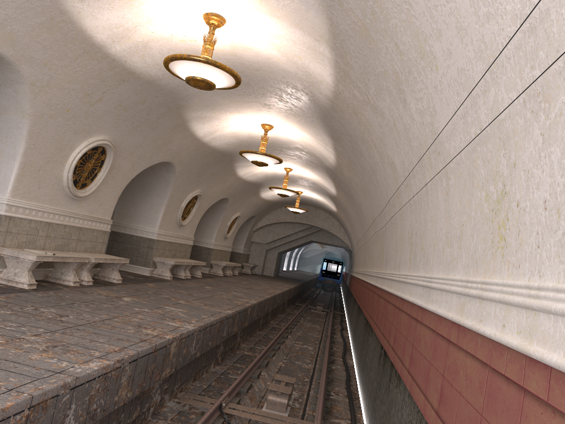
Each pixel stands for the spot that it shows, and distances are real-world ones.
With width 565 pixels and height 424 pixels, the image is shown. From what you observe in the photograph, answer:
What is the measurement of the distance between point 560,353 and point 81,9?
6.15 metres

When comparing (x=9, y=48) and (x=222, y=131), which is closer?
(x=9, y=48)

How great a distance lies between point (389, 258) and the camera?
705 cm

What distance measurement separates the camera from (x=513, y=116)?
6.94ft

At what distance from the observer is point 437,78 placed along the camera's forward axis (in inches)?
126

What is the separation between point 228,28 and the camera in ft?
21.6

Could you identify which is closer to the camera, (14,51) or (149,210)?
(14,51)

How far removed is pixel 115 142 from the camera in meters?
9.12

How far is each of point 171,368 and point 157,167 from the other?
24.2 ft

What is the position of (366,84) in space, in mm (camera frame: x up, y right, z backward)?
(1380, 907, -5311)

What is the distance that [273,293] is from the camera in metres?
15.3

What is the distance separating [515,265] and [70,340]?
159 inches

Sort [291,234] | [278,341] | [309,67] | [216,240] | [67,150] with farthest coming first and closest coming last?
[291,234], [216,240], [278,341], [67,150], [309,67]

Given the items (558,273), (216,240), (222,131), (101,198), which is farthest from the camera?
(216,240)

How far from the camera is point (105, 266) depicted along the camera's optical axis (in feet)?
32.8

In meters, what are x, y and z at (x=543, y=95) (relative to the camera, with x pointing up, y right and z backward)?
(0.43, 0.97, -1.81)

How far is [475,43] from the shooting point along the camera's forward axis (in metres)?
2.44

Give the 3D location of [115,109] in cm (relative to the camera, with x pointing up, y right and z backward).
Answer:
(174, -283, -830)

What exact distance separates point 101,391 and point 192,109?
21.9 feet

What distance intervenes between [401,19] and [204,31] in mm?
4019

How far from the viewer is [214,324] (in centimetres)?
763

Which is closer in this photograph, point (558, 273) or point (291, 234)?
point (558, 273)

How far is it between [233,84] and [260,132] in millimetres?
5417
